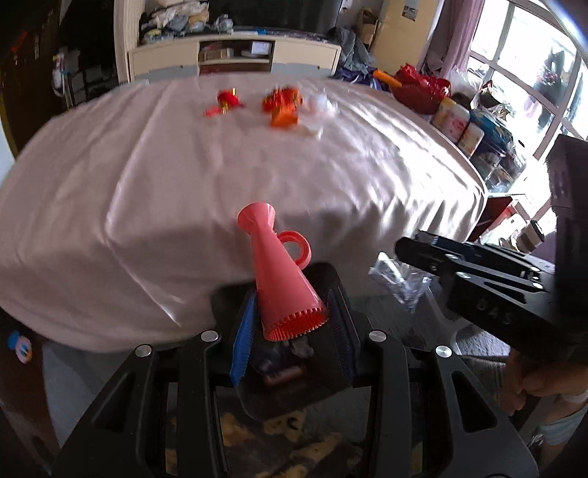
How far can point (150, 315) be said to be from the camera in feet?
0.83

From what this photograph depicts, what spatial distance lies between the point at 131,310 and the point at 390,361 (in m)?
0.30

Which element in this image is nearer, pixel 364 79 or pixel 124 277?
pixel 124 277

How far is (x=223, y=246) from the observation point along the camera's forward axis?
0.20 metres

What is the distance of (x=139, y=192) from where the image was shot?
0.588ft

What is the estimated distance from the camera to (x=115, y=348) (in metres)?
0.28

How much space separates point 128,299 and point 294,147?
27.7 cm

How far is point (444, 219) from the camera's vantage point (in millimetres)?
304

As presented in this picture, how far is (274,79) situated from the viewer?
1.498 ft

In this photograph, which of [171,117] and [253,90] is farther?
[253,90]

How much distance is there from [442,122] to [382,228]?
18.45 inches

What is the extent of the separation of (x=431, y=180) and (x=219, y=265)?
310 mm

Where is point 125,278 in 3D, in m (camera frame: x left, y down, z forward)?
(0.175, 0.043, 0.183)

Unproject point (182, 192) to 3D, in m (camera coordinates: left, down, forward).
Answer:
(0.104, -0.042, 0.189)

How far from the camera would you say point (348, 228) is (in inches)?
9.77

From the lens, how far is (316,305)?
10.7 cm

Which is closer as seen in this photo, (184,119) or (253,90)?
(184,119)
